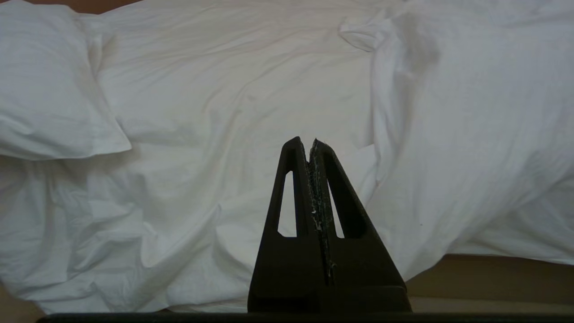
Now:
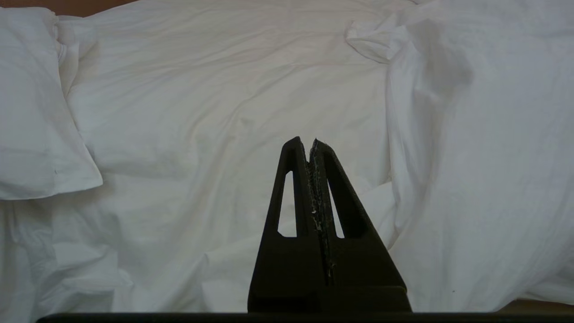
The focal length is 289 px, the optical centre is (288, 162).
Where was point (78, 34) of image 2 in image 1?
[95, 29]
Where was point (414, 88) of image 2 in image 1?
[394, 69]
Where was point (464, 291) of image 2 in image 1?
[431, 226]
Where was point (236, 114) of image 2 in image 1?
[243, 92]
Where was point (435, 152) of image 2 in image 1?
[408, 117]
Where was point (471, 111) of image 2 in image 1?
[438, 84]
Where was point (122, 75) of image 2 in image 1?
[141, 61]
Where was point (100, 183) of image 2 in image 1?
[129, 147]
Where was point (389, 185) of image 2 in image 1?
[372, 146]
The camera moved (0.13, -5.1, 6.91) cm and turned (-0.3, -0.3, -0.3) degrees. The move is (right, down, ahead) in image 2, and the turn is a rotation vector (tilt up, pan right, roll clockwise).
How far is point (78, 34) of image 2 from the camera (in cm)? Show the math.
In image 1: (95, 29)
Lens distortion: small
With the camera's turn undone = (95, 29) rotated by (0.3, 0.3, 0.3) degrees = (97, 27)
Shift in x = 97 - 78 = 19 px
Pixels from centre = 97 - 288 = -191 px
Depth = (focal length * move right - pixels from centre * move ahead) / shift = (289 * 0.13 - (-191) * 6.91) / 19 = (37.57 - (-1319.81)) / 19 = 1357.38 / 19 = 71.4 cm
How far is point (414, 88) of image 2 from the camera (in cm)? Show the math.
In image 1: (394, 69)
Lens distortion: small
With the camera's turn undone = (394, 69) rotated by (0.3, 0.3, 0.3) degrees = (396, 68)
Shift in y = 68 - 88 = -20 px
Pixels from centre = 68 - 162 = -94 px
Depth = (focal length * move down - pixels from centre * move ahead) / shift = (289 * (-5.1) - (-94) * 6.91) / (-20) = (-1473.9 - (-649.54)) / (-20) = -824.36 / (-20) = 41.2 cm
